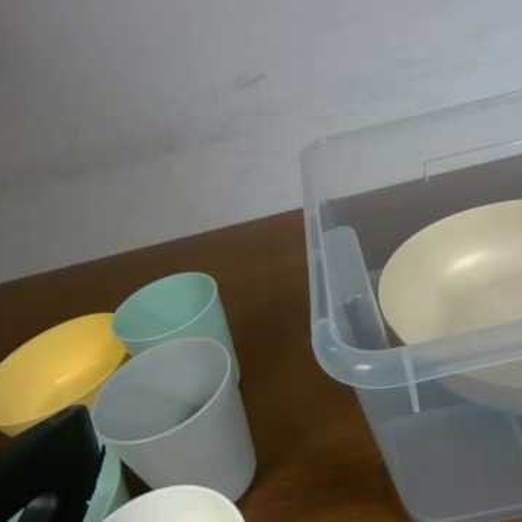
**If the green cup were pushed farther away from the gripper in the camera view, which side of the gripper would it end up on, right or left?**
left

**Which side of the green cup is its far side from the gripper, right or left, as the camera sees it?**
left

